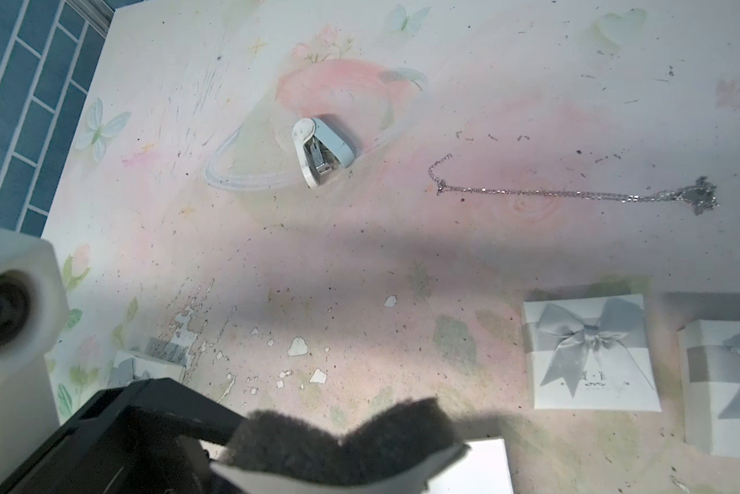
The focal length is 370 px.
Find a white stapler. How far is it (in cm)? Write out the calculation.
Position in the image: (322, 149)
Edges: (298, 120), (332, 170)
Size in pixels = sqrt((332 - 298)^2 + (170 - 120)^2) = 60 px
True size: about 6.0 cm
Distance = focal length * true size / size in pixels = 370 * 6.0 / 60 = 37.0 cm
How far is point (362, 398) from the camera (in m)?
0.334
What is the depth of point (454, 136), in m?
0.357
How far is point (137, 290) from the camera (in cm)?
47.4
